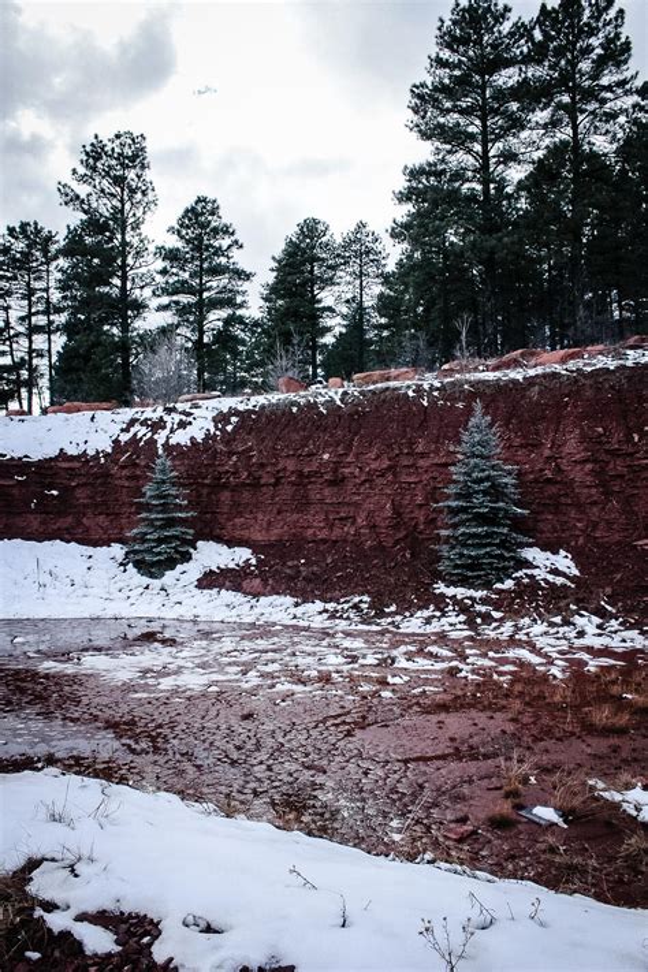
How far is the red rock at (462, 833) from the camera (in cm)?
431.6
